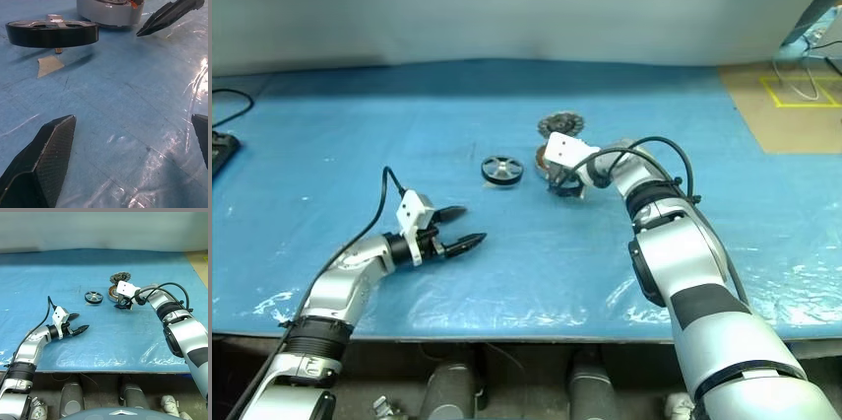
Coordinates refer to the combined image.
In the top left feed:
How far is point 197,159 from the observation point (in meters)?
0.103

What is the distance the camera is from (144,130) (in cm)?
11.7

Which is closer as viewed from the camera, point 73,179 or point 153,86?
point 73,179

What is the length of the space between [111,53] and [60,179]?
0.460ft

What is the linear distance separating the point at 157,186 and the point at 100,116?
0.190 feet

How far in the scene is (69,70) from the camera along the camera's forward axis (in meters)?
0.157

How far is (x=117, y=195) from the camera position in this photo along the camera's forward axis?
0.088m

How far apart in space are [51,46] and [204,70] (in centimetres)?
15.8

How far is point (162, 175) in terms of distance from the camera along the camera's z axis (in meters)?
0.096

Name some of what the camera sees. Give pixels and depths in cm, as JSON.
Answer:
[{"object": "rotor", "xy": [52, 32], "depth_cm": 13.3}, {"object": "small tape scrap", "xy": [48, 65], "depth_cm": 16.0}]

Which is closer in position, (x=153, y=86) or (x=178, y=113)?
(x=178, y=113)

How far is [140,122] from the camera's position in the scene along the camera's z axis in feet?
0.400

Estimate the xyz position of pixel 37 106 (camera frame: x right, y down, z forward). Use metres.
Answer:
(-0.047, 0.002, 0.124)

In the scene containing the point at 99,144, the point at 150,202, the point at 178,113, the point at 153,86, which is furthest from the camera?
the point at 153,86

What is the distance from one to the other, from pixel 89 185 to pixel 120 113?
55 mm

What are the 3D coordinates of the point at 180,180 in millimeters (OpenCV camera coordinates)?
(44, 44, 94)

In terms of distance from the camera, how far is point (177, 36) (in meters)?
0.237

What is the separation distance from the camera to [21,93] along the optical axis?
13.2 centimetres
